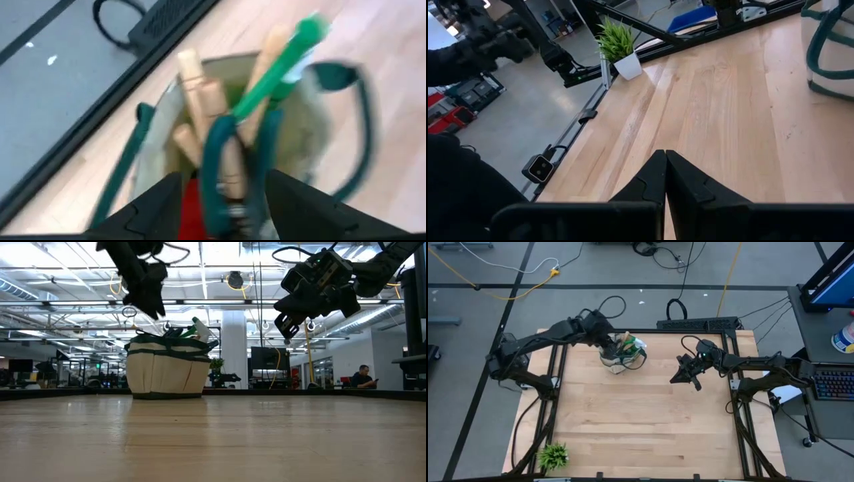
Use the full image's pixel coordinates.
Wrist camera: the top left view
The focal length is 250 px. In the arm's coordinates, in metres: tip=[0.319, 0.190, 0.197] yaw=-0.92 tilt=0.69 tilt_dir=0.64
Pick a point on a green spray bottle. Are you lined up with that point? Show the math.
Green spray bottle: at (285, 59)
Going straight down, the gripper lands at: (213, 194)
Offset right in the picture: about 0.043 m
Offset up in the picture: about 0.076 m
Picture right, in the arm's axes = (cos(yaw), sin(yaw)) = (cos(-0.92), sin(-0.92)) = (0.606, -0.796)
Picture up, in the arm's axes = (-sin(yaw), cos(yaw)) = (0.796, 0.606)
Move = offset right * picture right + offset up * picture up = 0.043 * (0.606, -0.796) + 0.076 * (0.796, 0.606) = (0.087, 0.012) m
Goal = tip + move = (0.319, 0.190) + (0.087, 0.012) = (0.406, 0.202) m
Distance to move = sqrt(0.087^2 + 0.012^2) = 0.088 m
Lined up (within 0.02 m)? 0.088 >= 0.02, so no
